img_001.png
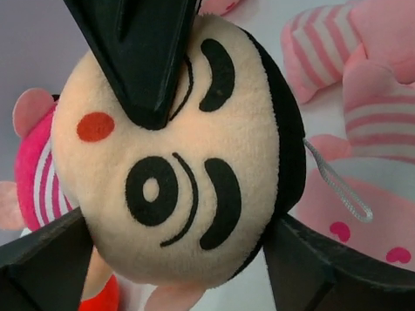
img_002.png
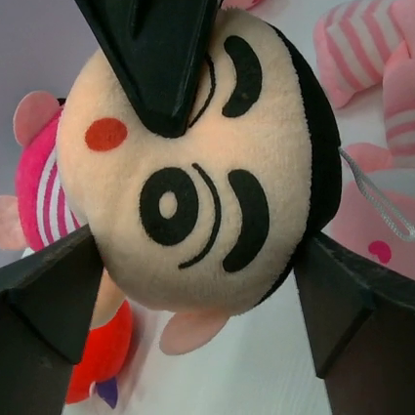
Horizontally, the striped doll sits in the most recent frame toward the left.
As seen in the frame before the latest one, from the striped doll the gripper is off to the right.
